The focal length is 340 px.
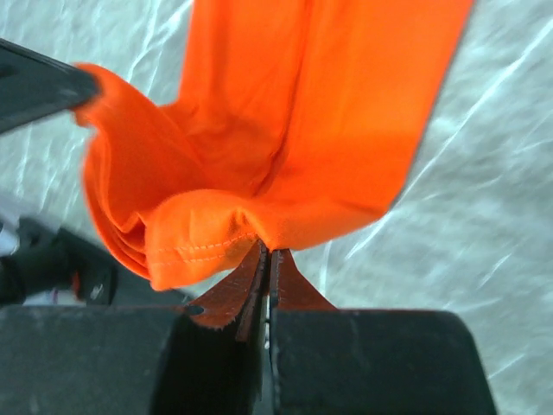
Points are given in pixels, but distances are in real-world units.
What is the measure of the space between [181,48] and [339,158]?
0.599ft

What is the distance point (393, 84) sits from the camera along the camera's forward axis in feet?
0.75

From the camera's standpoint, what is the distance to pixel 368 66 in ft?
0.76

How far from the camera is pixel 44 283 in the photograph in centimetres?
40.8

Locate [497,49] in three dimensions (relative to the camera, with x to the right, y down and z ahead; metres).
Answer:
(0.130, -0.095, 0.203)

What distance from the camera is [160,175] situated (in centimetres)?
19.4

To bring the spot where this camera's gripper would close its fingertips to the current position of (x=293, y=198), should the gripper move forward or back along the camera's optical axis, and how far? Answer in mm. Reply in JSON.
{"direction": "forward", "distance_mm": 100}

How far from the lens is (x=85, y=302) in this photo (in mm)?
437

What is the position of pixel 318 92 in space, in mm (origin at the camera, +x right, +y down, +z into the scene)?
(26, -83, 249)

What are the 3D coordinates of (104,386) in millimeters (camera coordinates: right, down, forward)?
(-16, 16, 29)

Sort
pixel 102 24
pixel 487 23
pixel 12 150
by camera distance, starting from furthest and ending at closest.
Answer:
1. pixel 12 150
2. pixel 102 24
3. pixel 487 23

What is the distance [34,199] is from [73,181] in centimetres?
10.1

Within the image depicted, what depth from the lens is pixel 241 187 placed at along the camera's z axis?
10.34 inches

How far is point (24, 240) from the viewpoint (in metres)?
0.48

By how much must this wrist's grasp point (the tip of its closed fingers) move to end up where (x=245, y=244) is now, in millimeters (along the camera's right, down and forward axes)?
(-11, -2, 0)

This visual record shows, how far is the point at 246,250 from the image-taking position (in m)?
0.15

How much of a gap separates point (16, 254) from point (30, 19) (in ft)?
0.93

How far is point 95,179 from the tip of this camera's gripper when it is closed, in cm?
9.8

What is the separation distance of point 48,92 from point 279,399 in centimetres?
19.5

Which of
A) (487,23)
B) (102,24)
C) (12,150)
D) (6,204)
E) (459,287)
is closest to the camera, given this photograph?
(487,23)

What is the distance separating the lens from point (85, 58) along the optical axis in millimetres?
372

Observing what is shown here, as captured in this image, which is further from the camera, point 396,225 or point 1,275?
point 1,275

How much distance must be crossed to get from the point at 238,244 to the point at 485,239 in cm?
17.1

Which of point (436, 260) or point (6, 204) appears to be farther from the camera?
point (6, 204)

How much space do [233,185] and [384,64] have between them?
0.446 feet

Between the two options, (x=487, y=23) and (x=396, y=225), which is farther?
(x=396, y=225)

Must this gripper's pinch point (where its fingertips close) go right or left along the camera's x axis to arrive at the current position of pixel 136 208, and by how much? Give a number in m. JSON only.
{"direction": "left", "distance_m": 0.071}
